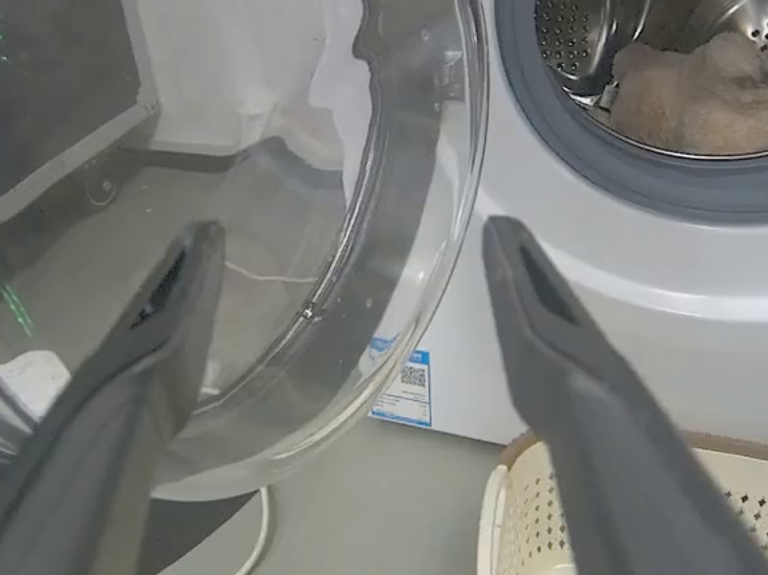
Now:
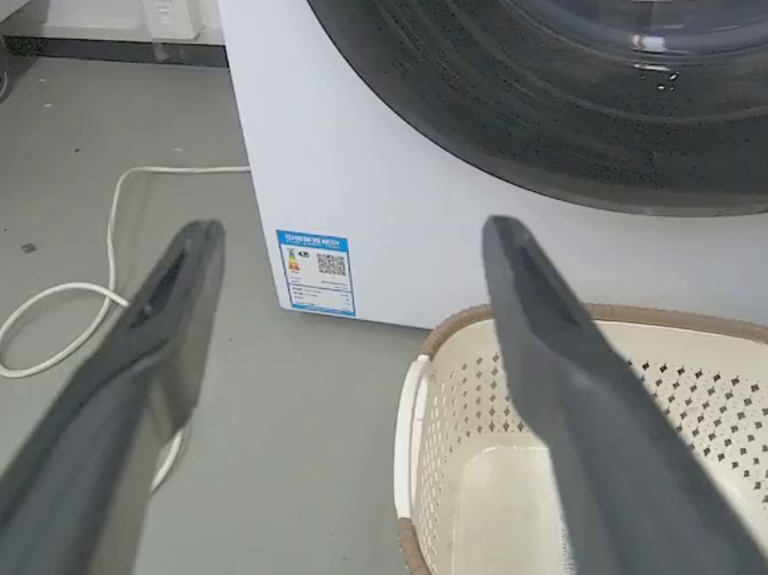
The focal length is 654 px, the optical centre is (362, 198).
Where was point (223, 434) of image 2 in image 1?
[305, 531]
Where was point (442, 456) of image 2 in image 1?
[514, 567]
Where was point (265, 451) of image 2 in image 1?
[343, 551]
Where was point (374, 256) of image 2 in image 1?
[453, 371]
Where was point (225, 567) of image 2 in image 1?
out of view
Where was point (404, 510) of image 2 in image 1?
out of view
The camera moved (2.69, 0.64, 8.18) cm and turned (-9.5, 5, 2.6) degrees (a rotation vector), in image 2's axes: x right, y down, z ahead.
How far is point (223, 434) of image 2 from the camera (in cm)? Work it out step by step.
Same point in image 1: (305, 531)
Lens distortion: small
Without the rotation = (305, 531) rotated by (9.5, -5, -2.6) degrees = (265, 410)
Shift in x = 265 - 223 = 42 px
Pixels from centre = 265 - 362 = -97 px
Depth = (focal length × move right - pixels from centre × move ahead) / shift = (654 × 2.69 - (-97) × 8.18) / 42 = (1759.26 - (-793.46)) / 42 = 2552.72 / 42 = 60.8 cm
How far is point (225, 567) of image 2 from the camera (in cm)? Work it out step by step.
Same point in image 1: out of view, so can't triangulate
Depth ≈ 51.7 cm
